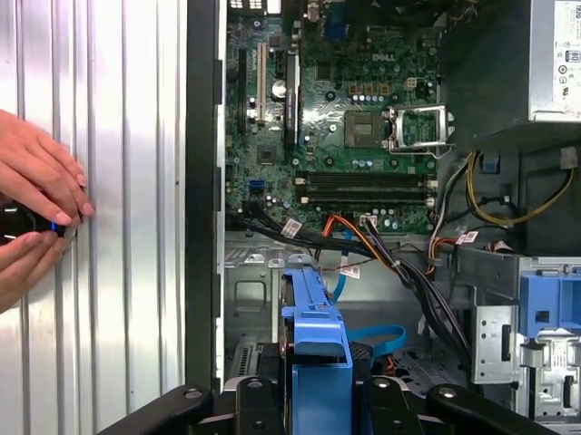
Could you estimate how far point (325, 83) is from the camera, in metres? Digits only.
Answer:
0.411
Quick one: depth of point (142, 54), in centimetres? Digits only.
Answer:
42.0
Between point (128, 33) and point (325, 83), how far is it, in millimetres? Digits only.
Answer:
239
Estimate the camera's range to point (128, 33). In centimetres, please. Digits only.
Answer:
41.9
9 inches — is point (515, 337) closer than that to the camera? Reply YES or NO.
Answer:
NO
